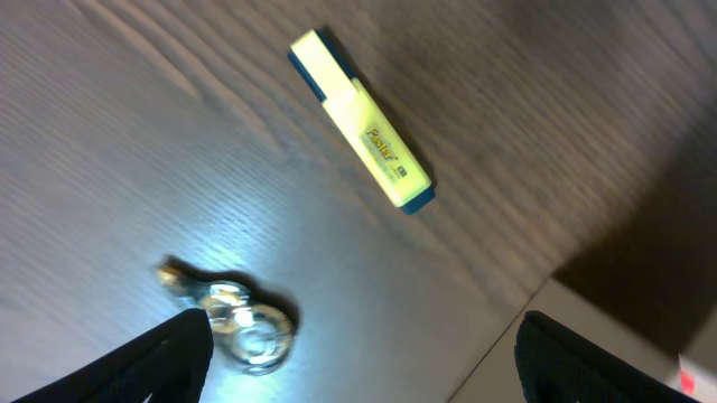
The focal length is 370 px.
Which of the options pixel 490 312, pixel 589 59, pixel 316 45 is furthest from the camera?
pixel 490 312

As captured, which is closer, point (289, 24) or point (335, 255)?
point (289, 24)

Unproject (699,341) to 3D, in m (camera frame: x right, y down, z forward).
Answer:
(0.134, 0.055, 0.143)

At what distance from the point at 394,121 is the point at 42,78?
0.675 feet

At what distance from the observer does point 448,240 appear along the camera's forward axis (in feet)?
0.77

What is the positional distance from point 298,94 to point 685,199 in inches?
10.01

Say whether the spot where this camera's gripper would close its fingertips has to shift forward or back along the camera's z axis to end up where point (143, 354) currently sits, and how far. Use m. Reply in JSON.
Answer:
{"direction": "back", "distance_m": 0.027}

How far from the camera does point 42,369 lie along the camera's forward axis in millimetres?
242

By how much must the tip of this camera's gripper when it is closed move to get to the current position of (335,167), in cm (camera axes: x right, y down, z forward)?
(-1.5, -5.5, 12.7)

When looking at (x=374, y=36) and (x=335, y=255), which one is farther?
(x=335, y=255)

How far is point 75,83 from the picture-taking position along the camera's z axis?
209mm

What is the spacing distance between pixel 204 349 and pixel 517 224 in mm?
199

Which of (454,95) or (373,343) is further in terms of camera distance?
(373,343)

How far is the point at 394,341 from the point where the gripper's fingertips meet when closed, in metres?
0.16

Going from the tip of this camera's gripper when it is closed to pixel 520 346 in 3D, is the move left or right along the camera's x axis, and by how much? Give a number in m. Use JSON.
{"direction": "right", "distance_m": 0.042}

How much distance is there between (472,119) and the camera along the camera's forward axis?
0.22 m

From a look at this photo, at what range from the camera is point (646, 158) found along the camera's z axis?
226 mm

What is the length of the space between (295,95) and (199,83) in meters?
0.06

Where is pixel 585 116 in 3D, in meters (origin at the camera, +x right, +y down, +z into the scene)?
(0.137, -0.052, 0.220)

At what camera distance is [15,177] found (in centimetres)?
21.8

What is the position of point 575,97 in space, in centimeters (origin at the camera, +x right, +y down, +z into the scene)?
(12.9, -6.3, 21.8)

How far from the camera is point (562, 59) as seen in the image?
0.701 feet

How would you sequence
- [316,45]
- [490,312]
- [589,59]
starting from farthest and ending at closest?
[490,312]
[589,59]
[316,45]

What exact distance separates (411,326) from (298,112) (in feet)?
0.51

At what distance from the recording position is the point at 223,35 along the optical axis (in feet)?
0.68

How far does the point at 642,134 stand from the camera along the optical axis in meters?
0.22

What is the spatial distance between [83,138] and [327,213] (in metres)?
0.15
